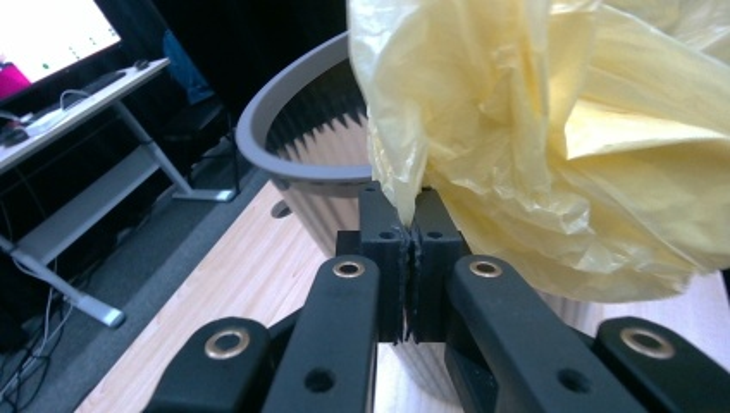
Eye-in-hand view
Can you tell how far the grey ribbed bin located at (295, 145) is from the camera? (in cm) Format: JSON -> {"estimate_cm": 25.4}
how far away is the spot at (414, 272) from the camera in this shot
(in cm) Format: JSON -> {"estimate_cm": 8.6}
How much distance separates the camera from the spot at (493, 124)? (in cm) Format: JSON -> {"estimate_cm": 10.9}
